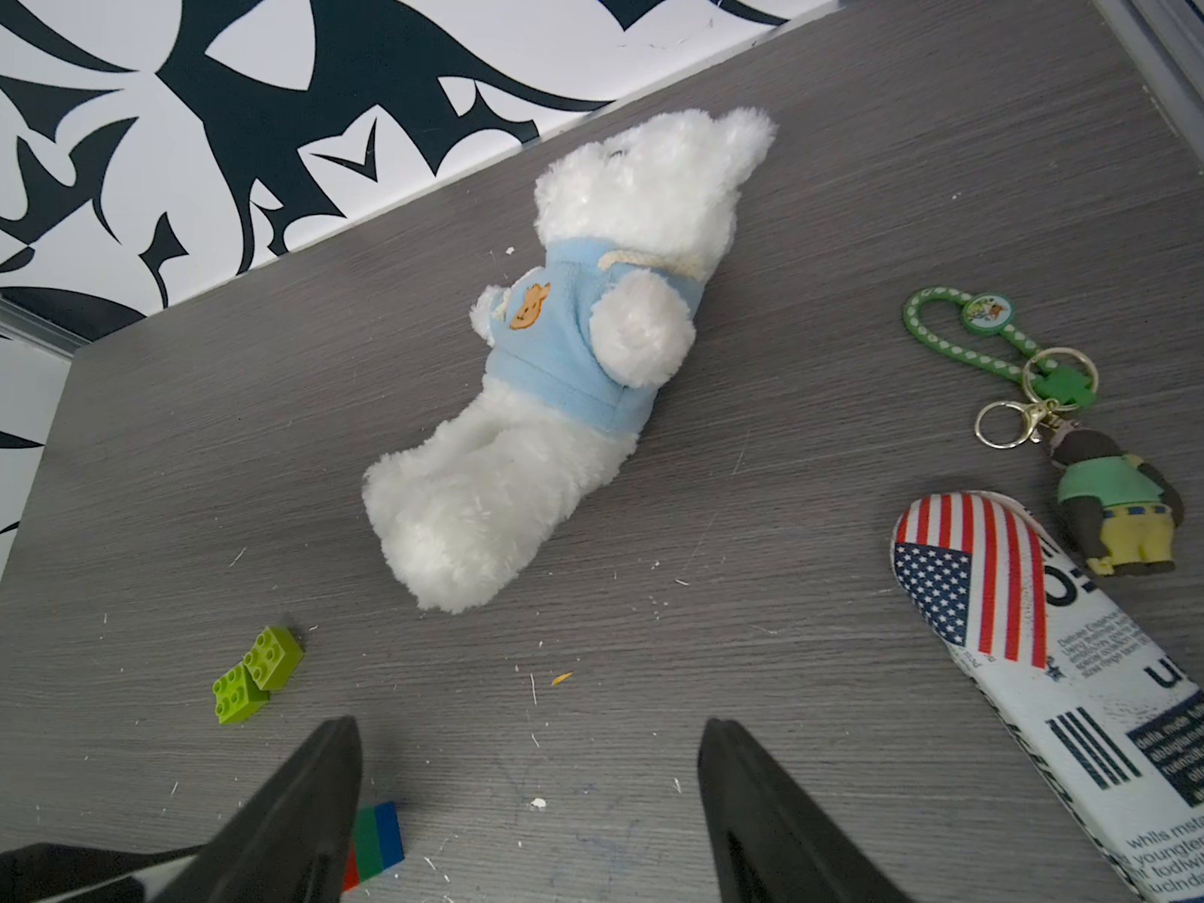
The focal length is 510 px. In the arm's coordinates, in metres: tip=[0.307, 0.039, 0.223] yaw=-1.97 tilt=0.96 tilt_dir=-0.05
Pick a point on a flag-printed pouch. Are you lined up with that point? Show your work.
Flag-printed pouch: at (989, 575)
Going straight down, the gripper lands at: (714, 713)
Gap right in the picture ≈ 0.125 m
Gap up in the picture ≈ 0.055 m
Picture right, in the arm's axes = (cos(yaw), sin(yaw)) = (cos(-1.97), sin(-1.97)) = (-0.389, -0.921)
Picture up, in the arm's axes = (-sin(yaw), cos(yaw)) = (0.921, -0.389)
Move = gap right × picture right + gap up × picture up = 0.125 × (-0.389, -0.921) + 0.055 × (0.921, -0.389) = (0.002, -0.137) m
Goal = tip + move = (0.307, 0.039) + (0.002, -0.137) = (0.309, -0.098) m
Distance to move = √(0.002² + (-0.137)²) = 0.137 m
Lined up (within 0.02 m)? 0.137 ≥ 0.02, so no
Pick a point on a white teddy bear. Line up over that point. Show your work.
White teddy bear: at (477, 534)
Going straight down, the gripper lands at: (714, 713)
Gap right in the picture ≈ -0.073 m
Gap up in the picture ≈ 0.067 m
Picture right, in the arm's axes = (cos(yaw), sin(yaw)) = (cos(-1.97), sin(-1.97)) = (-0.389, -0.921)
Picture up, in the arm's axes = (-sin(yaw), cos(yaw)) = (0.921, -0.389)
Move = gap right × picture right + gap up × picture up = -0.073 × (-0.389, -0.921) + 0.067 × (0.921, -0.389) = (0.090, 0.041) m
Goal = tip + move = (0.307, 0.039) + (0.090, 0.041) = (0.397, 0.080) m
Distance to move = √(0.090² + 0.041²) = 0.099 m
Lined up before the move (within 0.02 m)? 0.099 ≥ 0.02, so no
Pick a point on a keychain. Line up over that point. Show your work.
Keychain: at (1119, 500)
Going straight down, the gripper lands at: (714, 713)
Gap right in the picture ≈ 0.180 m
Gap up in the picture ≈ 0.082 m
Picture right, in the arm's axes = (cos(yaw), sin(yaw)) = (cos(-1.97), sin(-1.97)) = (-0.389, -0.921)
Picture up, in the arm's axes = (-sin(yaw), cos(yaw)) = (0.921, -0.389)
Move = gap right × picture right + gap up × picture up = 0.180 × (-0.389, -0.921) + 0.082 × (0.921, -0.389) = (0.006, -0.198) m
Goal = tip + move = (0.307, 0.039) + (0.006, -0.198) = (0.313, -0.159) m
Distance to move = √(0.006² + (-0.198)²) = 0.198 m
Lined up before the move (within 0.02 m)? 0.198 ≥ 0.02, so no
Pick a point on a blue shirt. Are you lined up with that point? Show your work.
Blue shirt: at (542, 359)
Going straight down, the gripper lands at: (714, 713)
Gap right in the picture ≈ -0.057 m
Gap up in the picture ≈ 0.167 m
Picture right, in the arm's axes = (cos(yaw), sin(yaw)) = (cos(-1.97), sin(-1.97)) = (-0.389, -0.921)
Picture up, in the arm's axes = (-sin(yaw), cos(yaw)) = (0.921, -0.389)
Move = gap right × picture right + gap up × picture up = -0.057 × (-0.389, -0.921) + 0.167 × (0.921, -0.389) = (0.176, -0.012) m
Goal = tip + move = (0.307, 0.039) + (0.176, -0.012) = (0.483, 0.027) m
Distance to move = √(0.176² + (-0.012)²) = 0.176 m
Lined up (within 0.02 m)? 0.176 ≥ 0.02, so no
